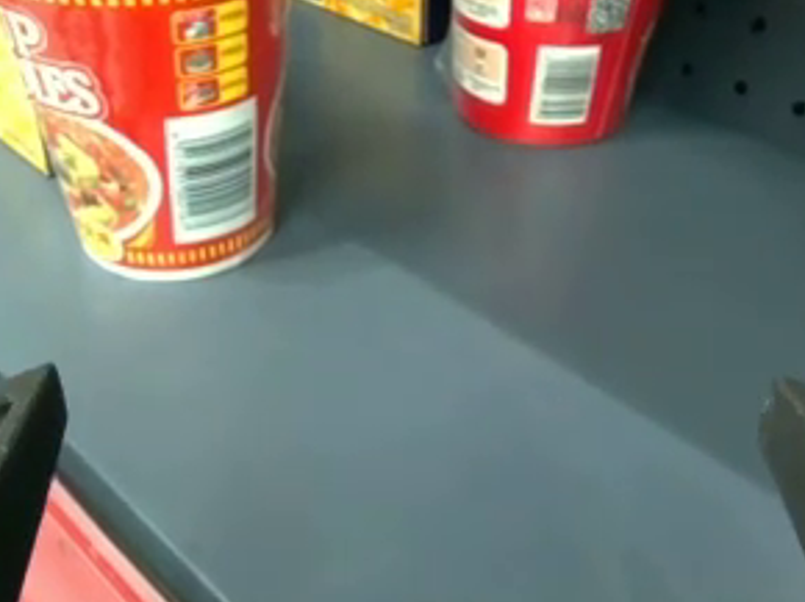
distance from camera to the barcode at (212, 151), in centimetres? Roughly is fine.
24
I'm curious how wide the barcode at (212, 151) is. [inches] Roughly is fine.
1
